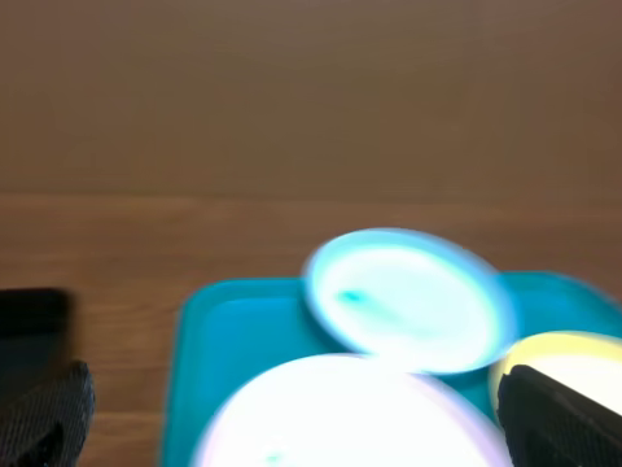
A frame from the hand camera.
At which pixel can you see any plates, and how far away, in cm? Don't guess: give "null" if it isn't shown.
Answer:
x=408, y=292, 41.5 cm
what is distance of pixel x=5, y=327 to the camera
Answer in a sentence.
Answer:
Its depth is about 32.6 cm.
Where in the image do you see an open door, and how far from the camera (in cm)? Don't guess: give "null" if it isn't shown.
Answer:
null
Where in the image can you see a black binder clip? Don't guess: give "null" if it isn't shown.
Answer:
null
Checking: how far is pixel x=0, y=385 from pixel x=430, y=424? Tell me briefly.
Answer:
Just about 30.3 cm.
